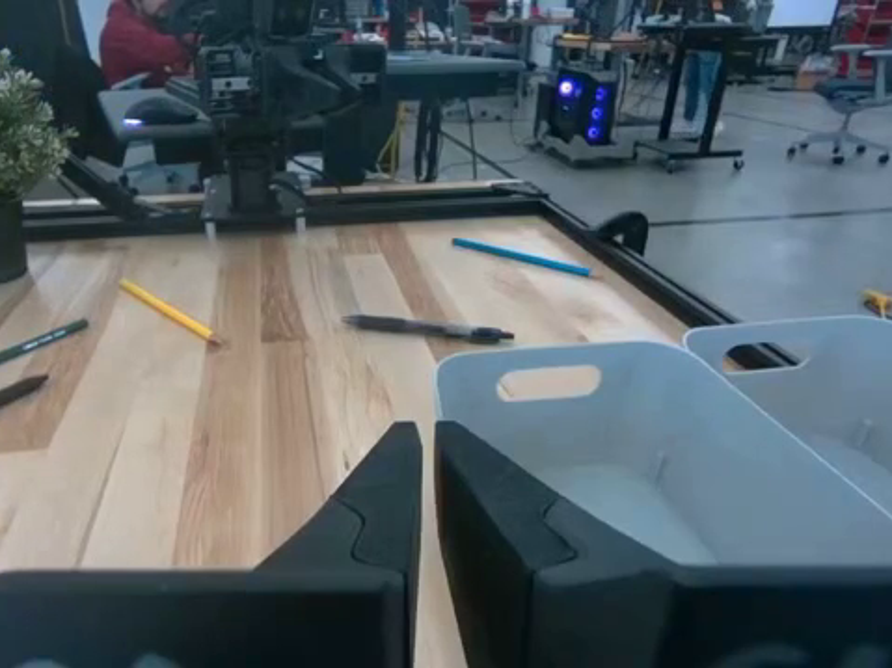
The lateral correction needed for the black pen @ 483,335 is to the right.
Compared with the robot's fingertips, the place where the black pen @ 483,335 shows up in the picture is higher.
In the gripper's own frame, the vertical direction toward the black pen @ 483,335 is down.
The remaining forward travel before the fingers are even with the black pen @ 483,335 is 36.2 cm.
